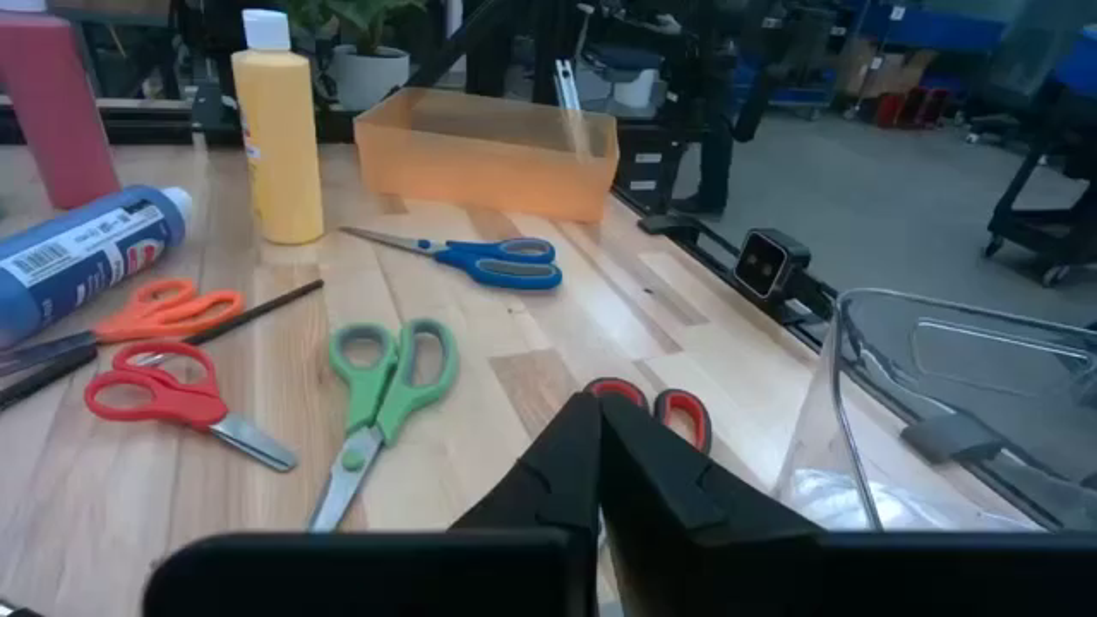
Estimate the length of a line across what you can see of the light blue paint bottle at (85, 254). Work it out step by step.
True size: about 5.0 cm
Edge pixels: (64, 214), (104, 288)
Apparent size = sqrt((104 - 64)^2 + (288 - 214)^2) = 84 px
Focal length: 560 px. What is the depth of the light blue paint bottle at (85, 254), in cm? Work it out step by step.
Distance from the camera = focal length * true size / apparent size = 560 * 5.0 / 84 = 33.3 cm
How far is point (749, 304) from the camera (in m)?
0.456
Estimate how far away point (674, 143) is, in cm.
85.8
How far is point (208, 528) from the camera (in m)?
0.231
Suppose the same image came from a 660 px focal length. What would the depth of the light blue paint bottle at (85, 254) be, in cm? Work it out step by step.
Distance from the camera = focal length * true size / apparent size = 660 * 5.0 / 84 = 39.3 cm
